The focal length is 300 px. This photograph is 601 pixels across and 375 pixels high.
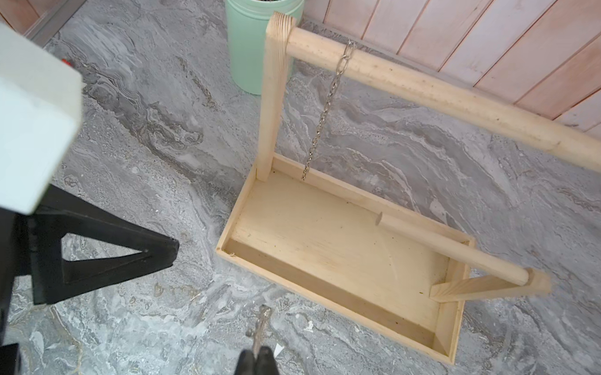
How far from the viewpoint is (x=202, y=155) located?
442 millimetres

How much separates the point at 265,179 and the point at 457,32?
378 millimetres

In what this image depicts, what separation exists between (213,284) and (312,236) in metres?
0.150

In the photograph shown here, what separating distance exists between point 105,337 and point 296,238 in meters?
0.274

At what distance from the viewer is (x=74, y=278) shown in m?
0.142

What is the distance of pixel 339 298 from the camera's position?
400mm

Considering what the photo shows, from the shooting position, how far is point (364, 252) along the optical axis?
428mm

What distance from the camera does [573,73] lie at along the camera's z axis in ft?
1.657

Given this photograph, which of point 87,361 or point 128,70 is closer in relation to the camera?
point 87,361

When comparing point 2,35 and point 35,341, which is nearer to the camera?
point 2,35

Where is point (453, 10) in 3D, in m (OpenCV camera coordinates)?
(0.225, -0.249, 0.497)

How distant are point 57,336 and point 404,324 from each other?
0.443 metres

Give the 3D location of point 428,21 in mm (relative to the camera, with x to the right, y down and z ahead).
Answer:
(200, -248, 521)

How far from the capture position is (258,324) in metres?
0.374

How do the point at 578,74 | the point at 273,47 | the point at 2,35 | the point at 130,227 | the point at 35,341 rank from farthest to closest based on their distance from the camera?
the point at 578,74 > the point at 35,341 > the point at 273,47 > the point at 130,227 > the point at 2,35

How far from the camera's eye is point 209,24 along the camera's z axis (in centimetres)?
53.4

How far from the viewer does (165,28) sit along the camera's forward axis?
51.5cm

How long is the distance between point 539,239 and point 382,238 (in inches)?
9.06

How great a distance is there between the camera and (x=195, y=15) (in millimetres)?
537

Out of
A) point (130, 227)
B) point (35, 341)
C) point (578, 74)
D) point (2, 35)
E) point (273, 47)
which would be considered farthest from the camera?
point (578, 74)

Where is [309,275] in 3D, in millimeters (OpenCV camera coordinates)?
(9, 112, 404)

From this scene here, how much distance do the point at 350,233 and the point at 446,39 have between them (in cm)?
34.6

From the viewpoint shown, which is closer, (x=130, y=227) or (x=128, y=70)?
(x=130, y=227)
